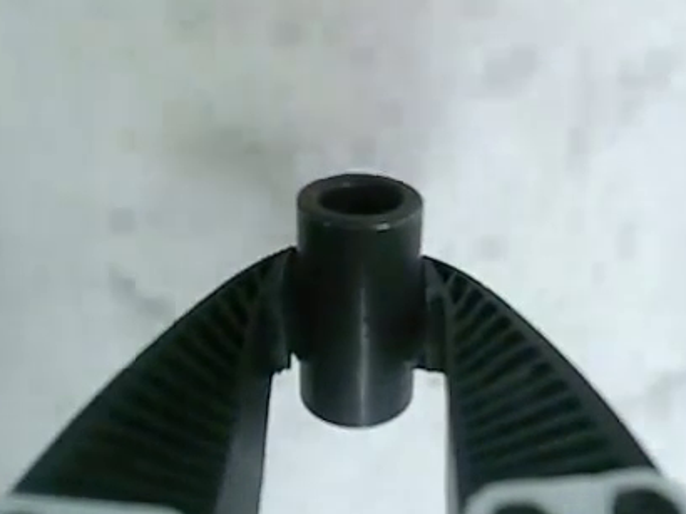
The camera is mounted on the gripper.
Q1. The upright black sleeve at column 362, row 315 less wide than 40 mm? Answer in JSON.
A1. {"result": true}

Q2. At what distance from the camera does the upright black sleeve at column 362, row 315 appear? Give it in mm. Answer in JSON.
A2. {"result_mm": 121}

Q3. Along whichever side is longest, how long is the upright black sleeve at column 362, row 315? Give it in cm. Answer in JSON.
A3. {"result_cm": 4}

